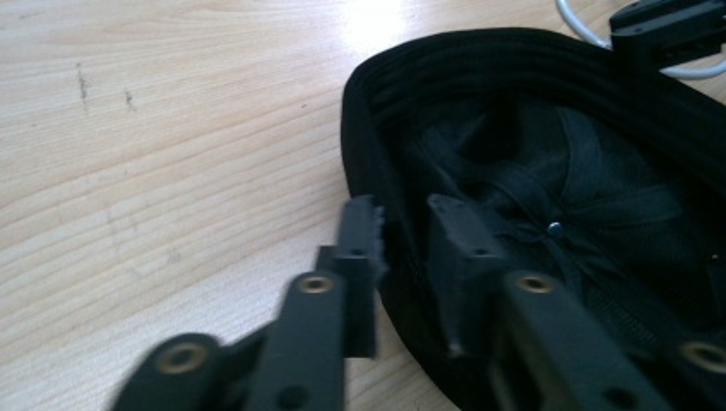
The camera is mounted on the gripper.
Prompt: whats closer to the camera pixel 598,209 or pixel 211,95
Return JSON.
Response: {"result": "pixel 598,209"}

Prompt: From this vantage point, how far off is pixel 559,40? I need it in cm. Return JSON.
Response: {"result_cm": 18.4}

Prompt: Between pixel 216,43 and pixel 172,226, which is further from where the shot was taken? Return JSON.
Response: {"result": "pixel 216,43"}

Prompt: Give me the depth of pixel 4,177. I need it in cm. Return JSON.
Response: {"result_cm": 17.0}

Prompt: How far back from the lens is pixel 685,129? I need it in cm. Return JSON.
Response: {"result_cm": 17.0}

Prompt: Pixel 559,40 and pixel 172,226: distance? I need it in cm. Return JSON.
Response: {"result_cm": 20.6}

